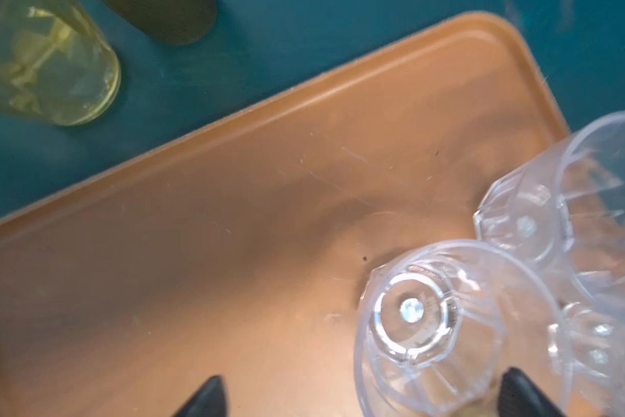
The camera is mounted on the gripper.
Input: Would pulling the orange tray @ (192, 267) to the left bring it closer to the centre of the photo?
Output: no
Input: Where would you grab the orange tray @ (192, 267), its right or left side, to pull it out toward the nearest side edge of the image?
Output: left
